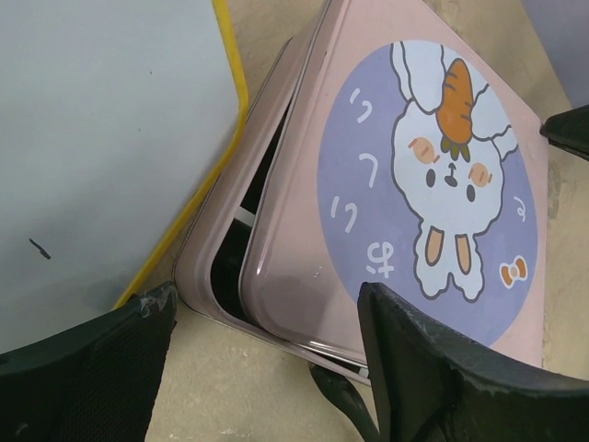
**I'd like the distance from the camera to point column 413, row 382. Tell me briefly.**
Approximately 3.9 in.

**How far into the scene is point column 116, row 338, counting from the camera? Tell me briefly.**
3.8 in from the camera.

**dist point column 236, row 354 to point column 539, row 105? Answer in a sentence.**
It comes to 14.1 in.

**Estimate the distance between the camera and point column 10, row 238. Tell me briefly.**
4.1 in or so.

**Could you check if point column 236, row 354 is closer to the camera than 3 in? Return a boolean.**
false

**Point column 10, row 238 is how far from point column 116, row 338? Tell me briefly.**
Around 1.6 in, point to point.

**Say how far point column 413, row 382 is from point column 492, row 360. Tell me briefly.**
Looks like 1.0 in.

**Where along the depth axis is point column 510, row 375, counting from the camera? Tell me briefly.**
2.6 in from the camera.

